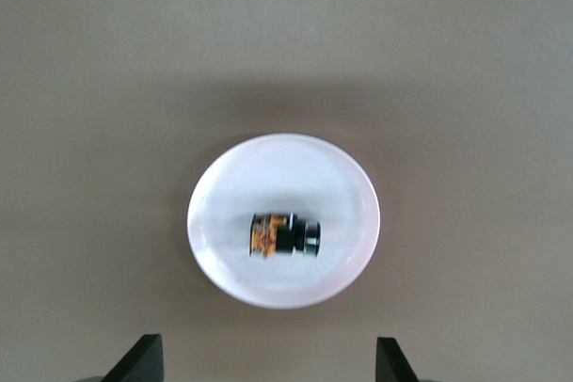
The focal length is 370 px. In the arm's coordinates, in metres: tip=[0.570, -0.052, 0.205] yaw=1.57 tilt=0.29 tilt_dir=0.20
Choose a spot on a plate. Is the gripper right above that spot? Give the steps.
Plate: pixel (280, 173)
Going straight down, the gripper lands at: (269, 193)
Gap right in the picture: about 0.011 m
Gap up in the picture: about 0.020 m
Picture right, in the arm's axes = (cos(yaw), sin(yaw)) = (cos(1.57), sin(1.57)) = (0.001, 1.000)
Picture up, in the arm's axes = (-sin(yaw), cos(yaw)) = (-1.000, 0.001)
Move = gap right * picture right + gap up * picture up = 0.011 * (0.001, 1.000) + 0.020 * (-1.000, 0.001) = (-0.020, 0.011) m
Goal = tip + move = (0.570, -0.052) + (-0.020, 0.011) = (0.550, -0.041) m
Distance to move = sqrt((-0.020)^2 + 0.011^2) = 0.023 m
Lined up (within 0.02 m)? 0.023 >= 0.02, so no
